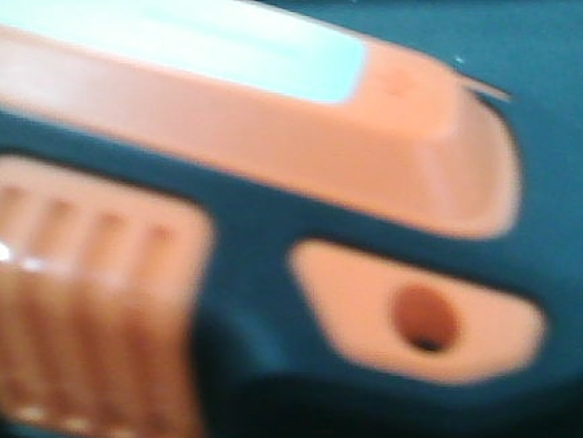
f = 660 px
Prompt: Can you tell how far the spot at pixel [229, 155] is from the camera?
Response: 6.1 cm.

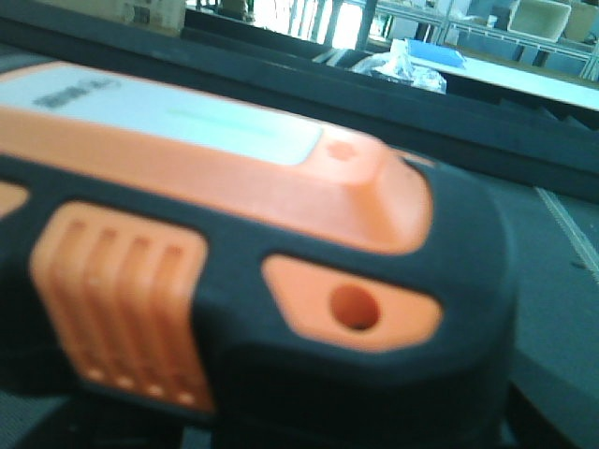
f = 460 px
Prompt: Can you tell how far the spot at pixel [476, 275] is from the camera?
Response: 6.0 cm.

